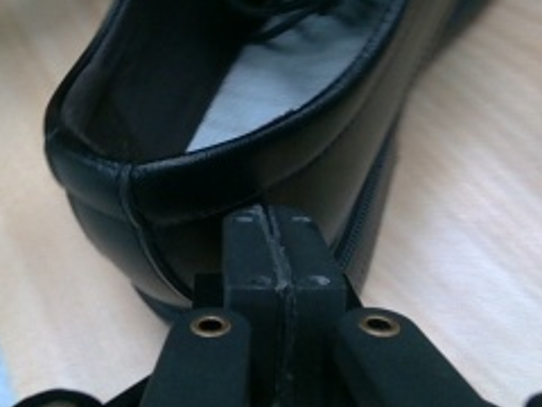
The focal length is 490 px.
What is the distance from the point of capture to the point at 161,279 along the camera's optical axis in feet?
0.393

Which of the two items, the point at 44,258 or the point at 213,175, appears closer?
the point at 213,175

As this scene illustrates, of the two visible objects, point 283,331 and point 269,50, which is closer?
point 283,331

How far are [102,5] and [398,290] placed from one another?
228 mm

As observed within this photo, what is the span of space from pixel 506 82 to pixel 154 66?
0.132 m

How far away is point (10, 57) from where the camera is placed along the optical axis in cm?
28.2

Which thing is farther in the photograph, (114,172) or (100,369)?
(100,369)

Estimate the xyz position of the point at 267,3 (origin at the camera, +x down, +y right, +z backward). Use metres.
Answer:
(-0.094, -0.002, -0.234)

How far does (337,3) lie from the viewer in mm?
229

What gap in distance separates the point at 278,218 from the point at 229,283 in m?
0.031

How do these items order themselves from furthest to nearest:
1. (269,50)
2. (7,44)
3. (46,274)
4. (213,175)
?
(7,44) > (269,50) > (46,274) > (213,175)

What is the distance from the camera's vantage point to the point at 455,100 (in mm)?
194

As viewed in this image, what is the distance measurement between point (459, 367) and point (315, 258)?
0.091 meters

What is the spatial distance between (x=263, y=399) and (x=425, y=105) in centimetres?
14.7

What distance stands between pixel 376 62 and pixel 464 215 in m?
0.082

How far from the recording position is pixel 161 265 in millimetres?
114

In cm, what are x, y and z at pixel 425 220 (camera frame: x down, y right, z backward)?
(0.6, 5.3, -17.6)

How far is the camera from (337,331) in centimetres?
7.4

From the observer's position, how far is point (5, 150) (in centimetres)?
24.8

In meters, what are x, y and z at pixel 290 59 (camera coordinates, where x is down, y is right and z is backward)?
(-0.063, 0.008, -0.222)

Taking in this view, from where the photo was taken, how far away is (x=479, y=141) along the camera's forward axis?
184 mm

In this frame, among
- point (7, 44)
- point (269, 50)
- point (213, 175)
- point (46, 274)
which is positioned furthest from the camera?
point (7, 44)

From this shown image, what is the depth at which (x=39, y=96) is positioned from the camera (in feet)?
0.849
